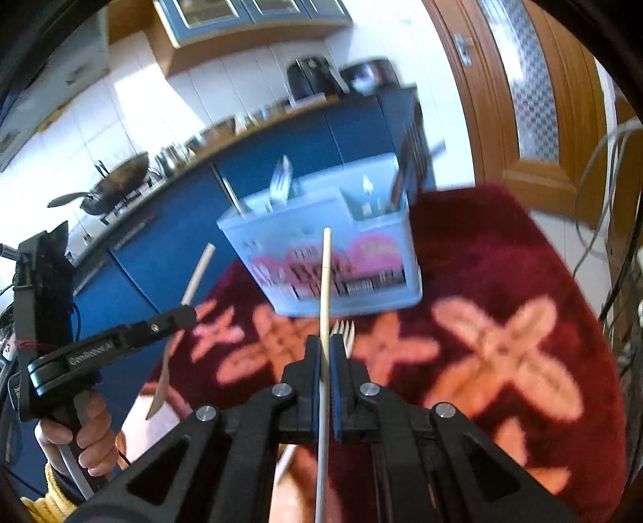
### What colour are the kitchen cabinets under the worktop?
Dark blue

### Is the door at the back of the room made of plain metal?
No, the door is wooden with a patterned glass panel.

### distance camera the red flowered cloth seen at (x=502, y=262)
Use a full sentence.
Measured from the camera, the red flowered cloth seen at (x=502, y=262) is 0.240 m away.

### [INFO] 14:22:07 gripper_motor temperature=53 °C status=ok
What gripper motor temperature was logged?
53 °C

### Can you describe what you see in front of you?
I see a kitchen with a plastic container and some cutlery on a flowered cloth in front of my gripper, with cabinets, a stove with a pan and a wooden door behind.

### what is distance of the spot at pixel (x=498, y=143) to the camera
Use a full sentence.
The scene depth at the spot at pixel (x=498, y=143) is 0.939 m.

